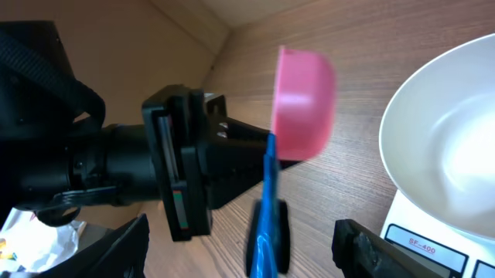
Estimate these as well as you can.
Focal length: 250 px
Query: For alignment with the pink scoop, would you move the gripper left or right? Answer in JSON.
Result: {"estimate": "right"}
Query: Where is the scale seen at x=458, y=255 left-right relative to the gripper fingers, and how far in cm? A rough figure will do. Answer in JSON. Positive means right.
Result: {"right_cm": 19}
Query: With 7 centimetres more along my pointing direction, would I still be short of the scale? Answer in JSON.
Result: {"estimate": true}
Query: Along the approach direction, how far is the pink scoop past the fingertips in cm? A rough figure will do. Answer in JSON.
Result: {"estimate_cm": 6}
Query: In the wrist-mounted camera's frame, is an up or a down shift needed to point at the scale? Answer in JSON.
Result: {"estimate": "down"}
